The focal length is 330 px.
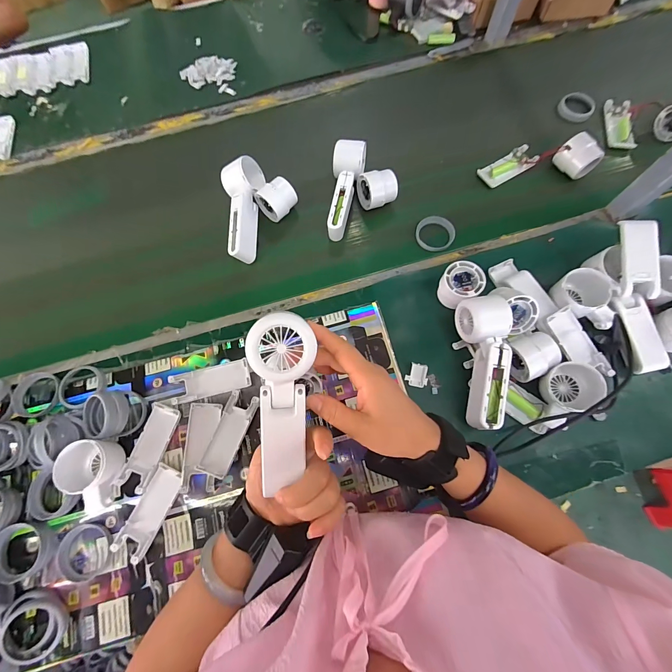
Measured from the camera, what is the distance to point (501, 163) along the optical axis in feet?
1.83

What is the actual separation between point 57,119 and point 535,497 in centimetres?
96.7

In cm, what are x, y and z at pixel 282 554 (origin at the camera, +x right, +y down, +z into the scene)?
(-4.7, 19.1, 28.5)

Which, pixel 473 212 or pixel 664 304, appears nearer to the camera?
pixel 664 304

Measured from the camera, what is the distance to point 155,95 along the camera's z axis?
628 millimetres

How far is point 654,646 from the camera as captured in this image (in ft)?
0.59

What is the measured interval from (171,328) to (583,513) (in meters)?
1.27

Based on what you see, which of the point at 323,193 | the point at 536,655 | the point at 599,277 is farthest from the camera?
the point at 323,193

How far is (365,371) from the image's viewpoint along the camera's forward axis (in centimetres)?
28.3

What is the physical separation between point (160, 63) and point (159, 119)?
13.8 cm

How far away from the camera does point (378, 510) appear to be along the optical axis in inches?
15.49

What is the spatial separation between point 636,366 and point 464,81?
562 mm

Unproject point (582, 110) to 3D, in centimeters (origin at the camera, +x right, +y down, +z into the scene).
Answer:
(45.3, -41.5, 59.8)

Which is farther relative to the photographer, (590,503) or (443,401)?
(590,503)

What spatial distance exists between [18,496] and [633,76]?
1.20 m

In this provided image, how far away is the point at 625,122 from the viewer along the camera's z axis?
58.4cm

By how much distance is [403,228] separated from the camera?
0.53 metres

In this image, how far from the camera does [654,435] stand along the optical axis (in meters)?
0.42

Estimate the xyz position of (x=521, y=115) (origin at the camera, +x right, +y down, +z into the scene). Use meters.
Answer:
(0.333, -0.397, 0.585)

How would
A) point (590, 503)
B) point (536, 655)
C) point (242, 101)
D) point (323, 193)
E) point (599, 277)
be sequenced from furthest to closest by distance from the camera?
point (590, 503) → point (242, 101) → point (323, 193) → point (599, 277) → point (536, 655)

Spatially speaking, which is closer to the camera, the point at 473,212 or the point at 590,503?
the point at 473,212

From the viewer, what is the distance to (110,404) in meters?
0.41

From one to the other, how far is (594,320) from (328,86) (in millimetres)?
621
